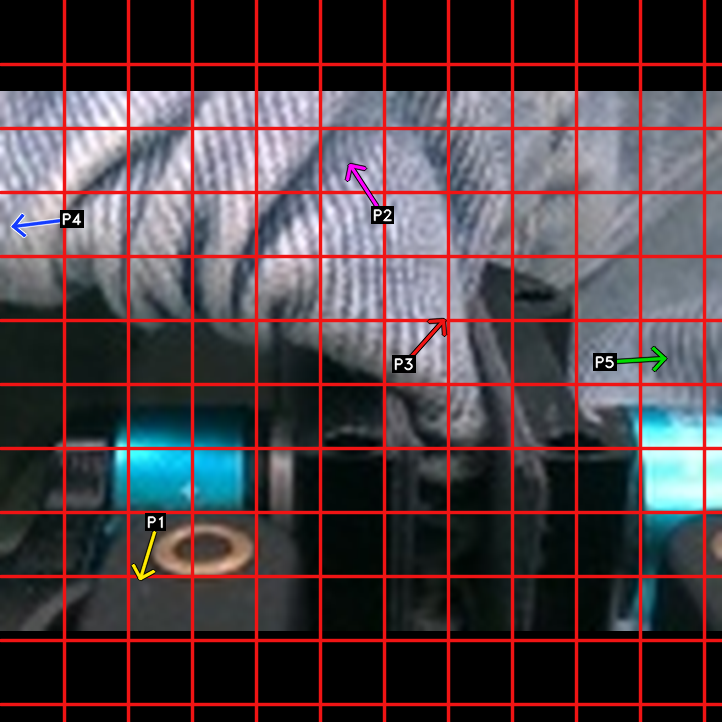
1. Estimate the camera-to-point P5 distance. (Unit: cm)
Looks like 16.5 cm.
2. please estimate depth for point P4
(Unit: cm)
8.8 cm, roughly.
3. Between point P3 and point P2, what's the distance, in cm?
Around 1.4 cm.
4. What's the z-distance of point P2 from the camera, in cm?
Somewhere near 9.2 cm.
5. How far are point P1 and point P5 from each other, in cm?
Just about 11.0 cm.
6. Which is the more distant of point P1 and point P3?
The more distant is point P3.
